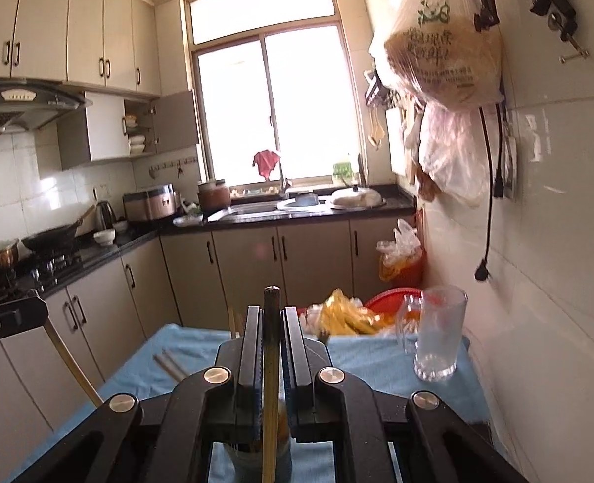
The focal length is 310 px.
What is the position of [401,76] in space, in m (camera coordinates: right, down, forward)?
(0.214, -0.322, 0.514)

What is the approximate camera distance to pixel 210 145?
7.097 ft

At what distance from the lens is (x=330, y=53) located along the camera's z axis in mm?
1836

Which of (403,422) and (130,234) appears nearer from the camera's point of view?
(403,422)

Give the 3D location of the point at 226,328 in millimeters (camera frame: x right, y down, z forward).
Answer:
(-436, 551, 1817)

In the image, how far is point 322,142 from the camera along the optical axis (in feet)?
6.68

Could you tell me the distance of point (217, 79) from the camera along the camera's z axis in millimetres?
2012

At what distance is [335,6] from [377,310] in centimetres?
202.3

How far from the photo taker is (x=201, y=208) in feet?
6.50

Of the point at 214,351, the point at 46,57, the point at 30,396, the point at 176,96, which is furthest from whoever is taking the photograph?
the point at 176,96

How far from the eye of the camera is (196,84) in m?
2.01

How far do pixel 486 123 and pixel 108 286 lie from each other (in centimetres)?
156.3

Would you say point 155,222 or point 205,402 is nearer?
point 205,402

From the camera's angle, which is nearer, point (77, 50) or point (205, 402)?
point (205, 402)

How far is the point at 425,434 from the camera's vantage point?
2.28 inches

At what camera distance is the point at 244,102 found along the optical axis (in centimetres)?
203.9

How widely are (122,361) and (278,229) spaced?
3.501ft

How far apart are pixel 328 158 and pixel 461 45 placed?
169.6cm

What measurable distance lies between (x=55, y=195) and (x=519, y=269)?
2144 mm

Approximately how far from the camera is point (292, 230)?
1558 mm

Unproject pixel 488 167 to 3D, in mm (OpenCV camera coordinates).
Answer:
(421, -156, 551)

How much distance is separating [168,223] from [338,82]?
147.3 centimetres

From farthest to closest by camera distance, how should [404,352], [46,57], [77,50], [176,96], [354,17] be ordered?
[176,96]
[354,17]
[77,50]
[46,57]
[404,352]
